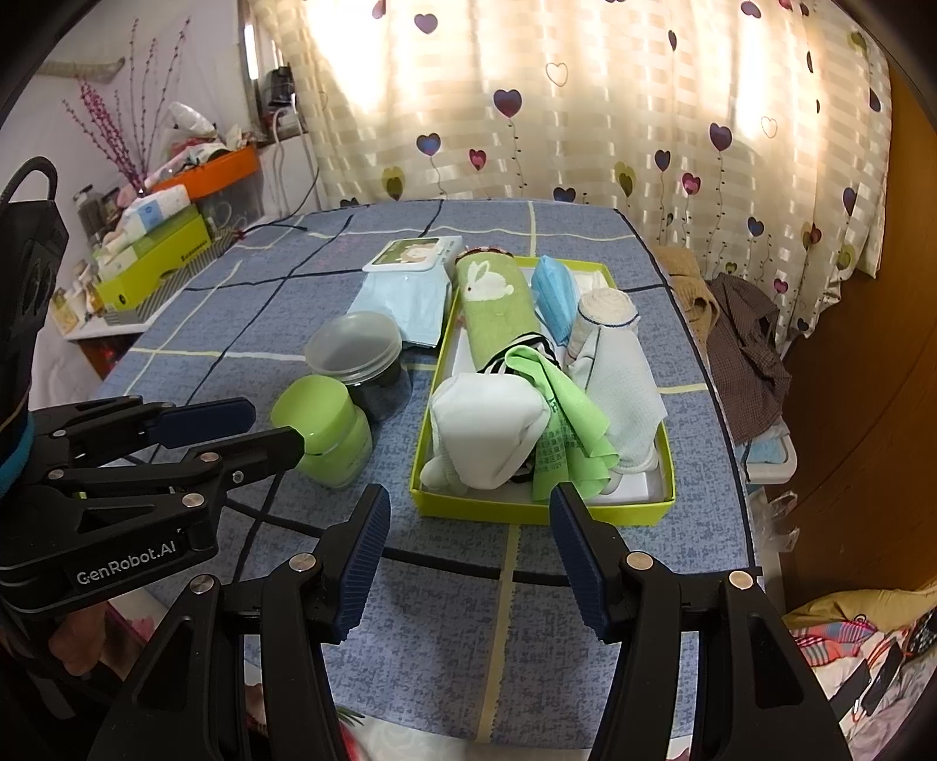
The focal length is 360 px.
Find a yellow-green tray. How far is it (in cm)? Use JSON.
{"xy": [527, 513], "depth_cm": 17.3}
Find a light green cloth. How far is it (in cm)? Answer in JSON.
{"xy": [571, 422], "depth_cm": 17.4}
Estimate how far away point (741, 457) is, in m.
0.502
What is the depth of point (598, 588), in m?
0.070
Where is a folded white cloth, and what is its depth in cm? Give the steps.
Location: (486, 422)
Edge pixels: (487, 490), (491, 374)
Size in pixels = √((491 − 487)² + (490 − 374)²) = 116 px
Actual size ≈ 5.8 cm
Distance = focal length × actual size ÷ size in pixels = 360 × 5.8 ÷ 116 = 18.0 cm
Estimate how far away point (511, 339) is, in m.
0.237
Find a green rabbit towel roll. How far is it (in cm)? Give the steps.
Location: (492, 299)
Edge pixels: (461, 315), (531, 294)
Size in pixels = √((531 − 461)² + (315 − 294)²) = 73 px
Actual size ≈ 5.3 cm
Distance = focal length × actual size ÷ size in pixels = 360 × 5.3 ÷ 73 = 26.1 cm
